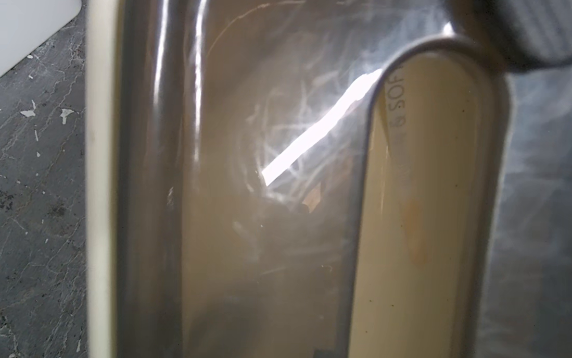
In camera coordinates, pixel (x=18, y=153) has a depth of 20.0 centimeters.
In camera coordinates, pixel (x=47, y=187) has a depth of 19.9 centimeters.
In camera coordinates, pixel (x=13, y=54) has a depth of 20.9 centimeters.
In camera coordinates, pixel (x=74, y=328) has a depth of 18.1 centimeters.
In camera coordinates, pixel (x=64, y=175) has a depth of 20.4 centimeters.
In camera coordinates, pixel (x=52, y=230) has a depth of 19.3 centimeters.
